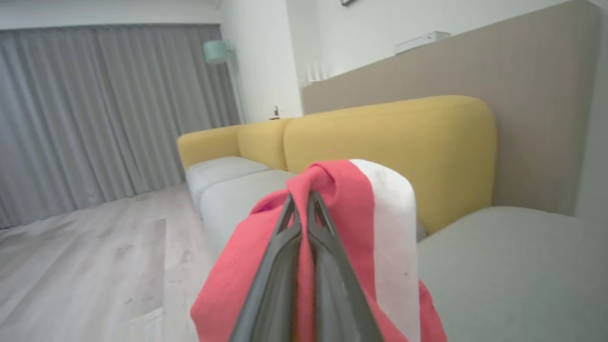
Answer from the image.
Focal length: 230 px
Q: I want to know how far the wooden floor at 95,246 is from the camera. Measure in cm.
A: approximately 161.2 centimetres
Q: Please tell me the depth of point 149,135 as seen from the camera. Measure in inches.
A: approximately 115.1 inches
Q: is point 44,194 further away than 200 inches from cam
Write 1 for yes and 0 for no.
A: 0
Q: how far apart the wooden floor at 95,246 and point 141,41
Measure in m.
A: approximately 2.479 metres
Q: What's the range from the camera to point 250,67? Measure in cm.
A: approximately 255.5 centimetres
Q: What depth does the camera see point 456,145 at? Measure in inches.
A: approximately 26.4 inches
